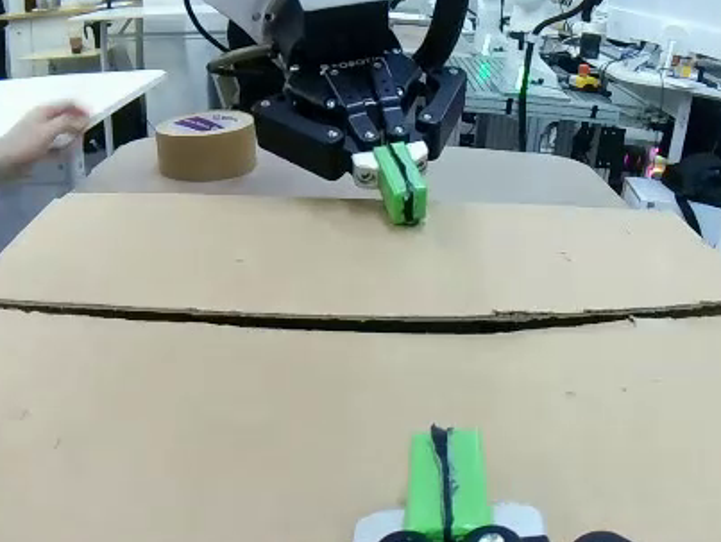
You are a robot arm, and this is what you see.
Please report the distance between the lens and the surface at (471, 199). Measure in centimeters. Reply in plain English.
From the viewpoint of this photo, the surface at (471, 199) is 64.8 cm away.
Please report the distance between the lens and the surface at (156, 190). Measure in centimeters. Reply in plain English.
From the viewpoint of this photo, the surface at (156, 190) is 64.0 cm away.
Please report the distance between the lens and the surface at (637, 192). Measure in centimeters. Reply in plain English.
From the viewpoint of this photo, the surface at (637, 192) is 196.9 cm away.
Please report the distance between the lens and the surface at (602, 435). Measure in centimeters. Reply in plain English.
From the viewpoint of this photo, the surface at (602, 435) is 17.2 cm away.
Please report the distance between the lens and the surface at (9, 204). Measure in centimeters. Reply in plain English.
From the viewpoint of this photo, the surface at (9, 204) is 290.9 cm away.
Please report the distance between the lens and the surface at (398, 396). Measure in centimeters. Reply in plain English.
From the viewpoint of this photo, the surface at (398, 396) is 18.6 cm away.
